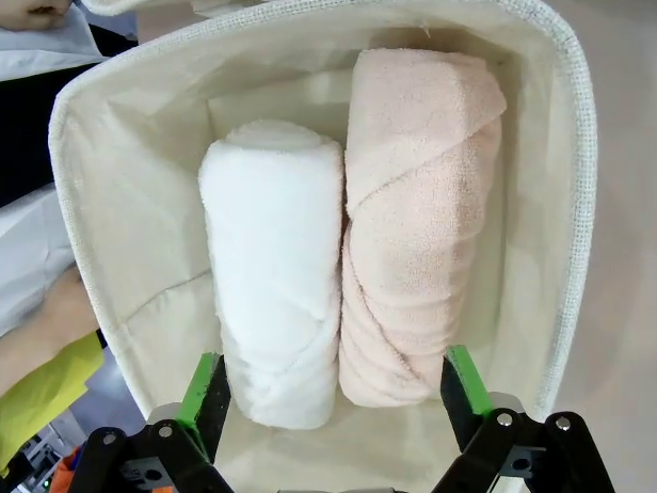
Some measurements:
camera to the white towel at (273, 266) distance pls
About 19.7 cm

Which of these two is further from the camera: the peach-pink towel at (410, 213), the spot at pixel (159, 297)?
The spot at pixel (159, 297)

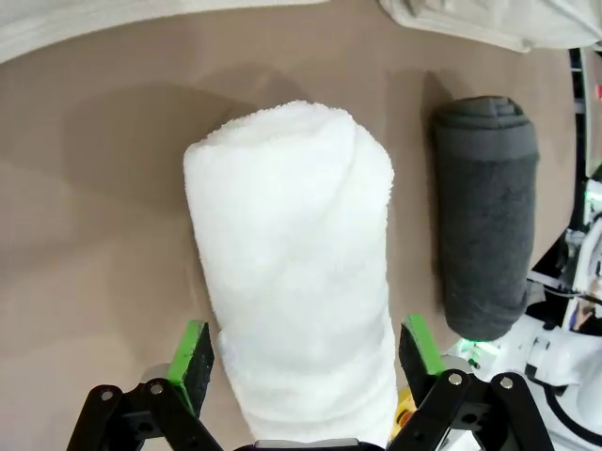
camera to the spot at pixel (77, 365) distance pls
About 13.7 cm

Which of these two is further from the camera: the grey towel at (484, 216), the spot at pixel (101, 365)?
The grey towel at (484, 216)

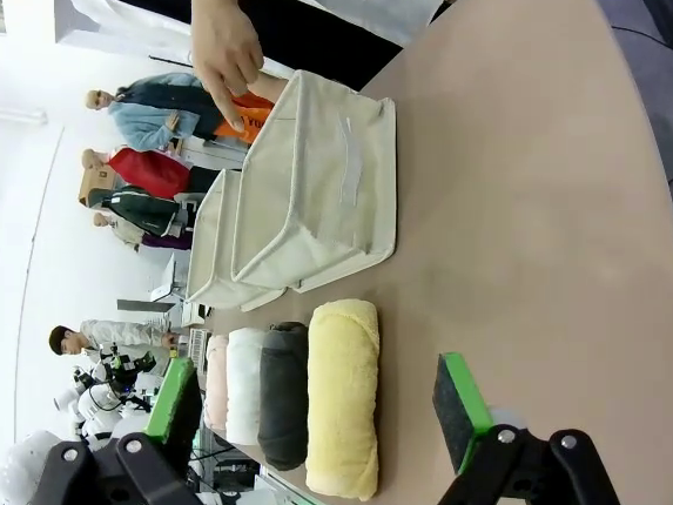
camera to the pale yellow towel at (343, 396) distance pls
About 42.6 cm

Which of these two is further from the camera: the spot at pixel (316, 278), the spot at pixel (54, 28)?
The spot at pixel (54, 28)

